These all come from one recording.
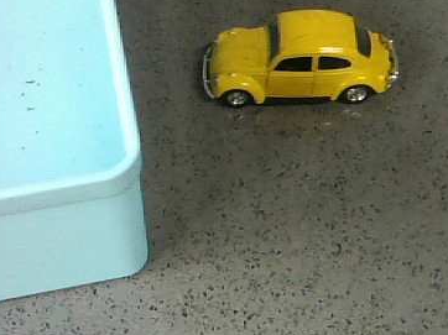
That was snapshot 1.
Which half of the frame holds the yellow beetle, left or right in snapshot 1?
right
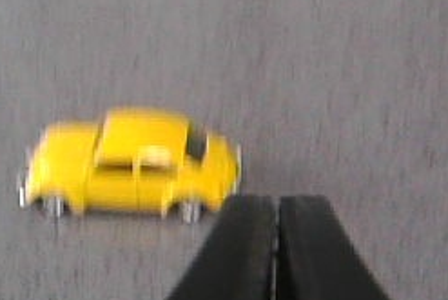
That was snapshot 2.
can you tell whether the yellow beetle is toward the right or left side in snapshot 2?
left
